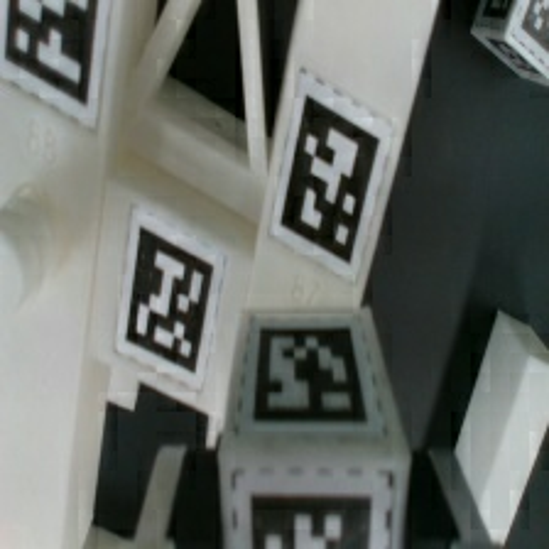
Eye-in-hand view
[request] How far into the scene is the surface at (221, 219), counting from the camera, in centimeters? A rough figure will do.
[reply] 11 cm
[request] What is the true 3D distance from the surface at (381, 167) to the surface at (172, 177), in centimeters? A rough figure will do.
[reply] 6 cm
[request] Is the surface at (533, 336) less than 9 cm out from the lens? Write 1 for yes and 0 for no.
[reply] 0
